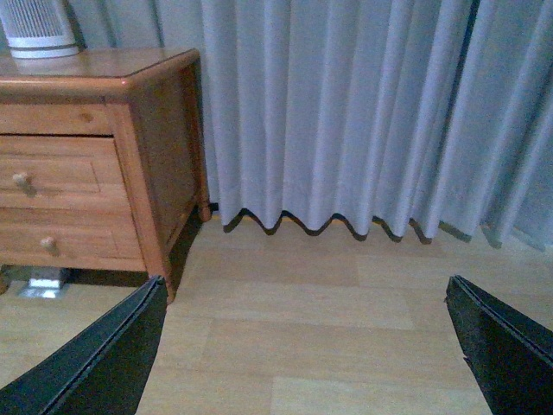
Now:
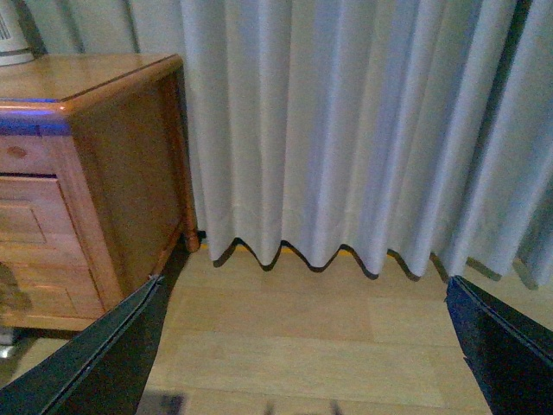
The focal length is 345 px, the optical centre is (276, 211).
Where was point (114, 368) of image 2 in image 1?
on the gripper
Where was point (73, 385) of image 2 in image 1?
on the gripper
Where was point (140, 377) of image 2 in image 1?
on the gripper
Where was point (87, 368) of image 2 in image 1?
on the gripper
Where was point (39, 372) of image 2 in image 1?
on the gripper
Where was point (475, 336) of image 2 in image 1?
on the gripper
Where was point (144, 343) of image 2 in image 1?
on the gripper
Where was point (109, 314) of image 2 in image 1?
on the gripper
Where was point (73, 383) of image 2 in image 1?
on the gripper
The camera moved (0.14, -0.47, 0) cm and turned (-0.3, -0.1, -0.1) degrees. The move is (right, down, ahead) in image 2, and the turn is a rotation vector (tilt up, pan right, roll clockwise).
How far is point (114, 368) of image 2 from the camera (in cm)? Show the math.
In image 1: it moves with the camera, so can't triangulate
Depth by eye ≈ 7.4 cm
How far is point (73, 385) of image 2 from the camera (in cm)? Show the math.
In image 1: it moves with the camera, so can't triangulate
Depth by eye ≈ 6.2 cm
